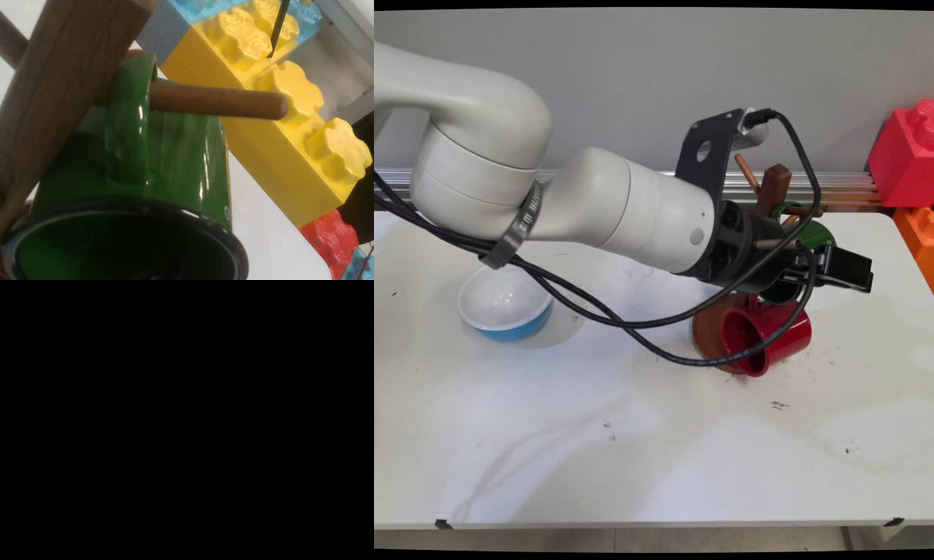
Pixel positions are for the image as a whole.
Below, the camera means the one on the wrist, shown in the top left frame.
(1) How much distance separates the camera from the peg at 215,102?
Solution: 13.6 cm.
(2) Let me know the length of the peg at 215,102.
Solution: 4.3 cm.
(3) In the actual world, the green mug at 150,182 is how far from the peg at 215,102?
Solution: 3.3 cm.
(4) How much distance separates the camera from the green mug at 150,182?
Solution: 14.0 cm.
